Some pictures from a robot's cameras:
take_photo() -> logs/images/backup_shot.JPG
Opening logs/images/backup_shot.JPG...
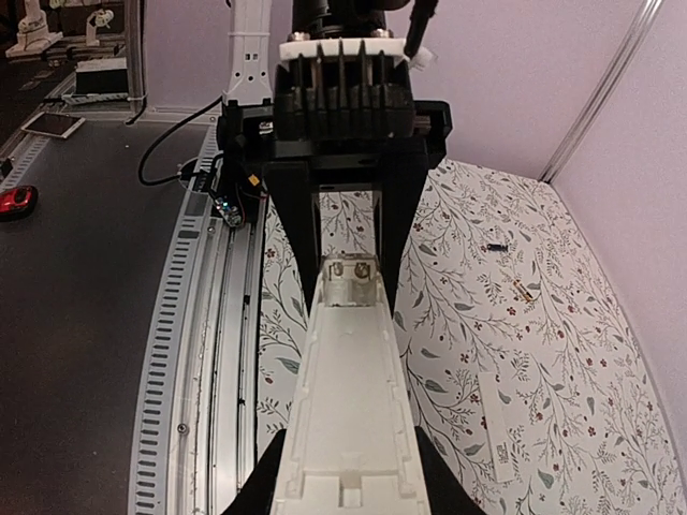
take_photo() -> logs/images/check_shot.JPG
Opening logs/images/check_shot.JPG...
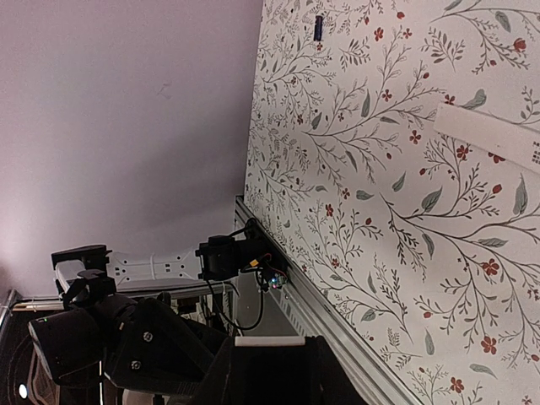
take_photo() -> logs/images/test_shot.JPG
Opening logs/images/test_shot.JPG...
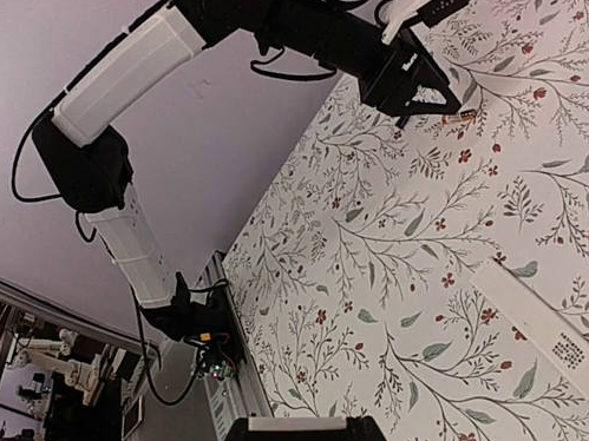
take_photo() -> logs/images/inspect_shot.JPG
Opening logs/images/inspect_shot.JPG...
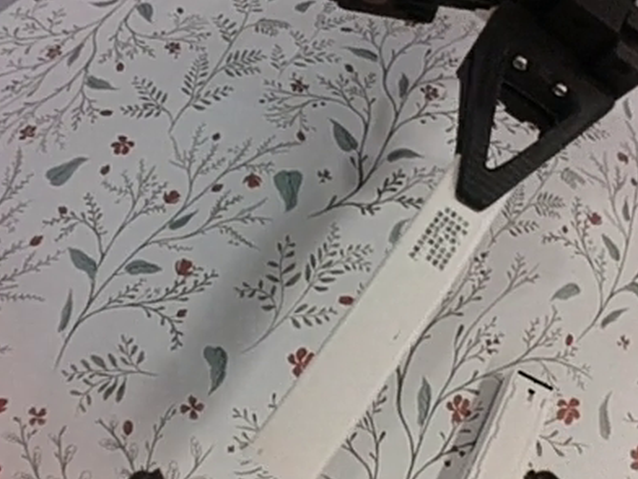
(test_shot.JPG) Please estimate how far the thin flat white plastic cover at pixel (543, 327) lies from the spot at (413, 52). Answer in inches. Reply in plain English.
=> The 3D distance between the thin flat white plastic cover at pixel (543, 327) and the spot at (413, 52) comes to 10.2 in.
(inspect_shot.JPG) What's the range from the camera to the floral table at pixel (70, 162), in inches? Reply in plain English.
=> The distance from the camera to the floral table at pixel (70, 162) is 14.5 in.
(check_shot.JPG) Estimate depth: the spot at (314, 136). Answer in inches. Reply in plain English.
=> Looking through the camera, the spot at (314, 136) is about 17.1 in away.
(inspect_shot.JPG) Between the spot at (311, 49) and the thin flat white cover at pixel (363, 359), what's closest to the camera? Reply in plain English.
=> Depth-wise, of the spot at (311, 49) and the thin flat white cover at pixel (363, 359), the nearer is the thin flat white cover at pixel (363, 359).
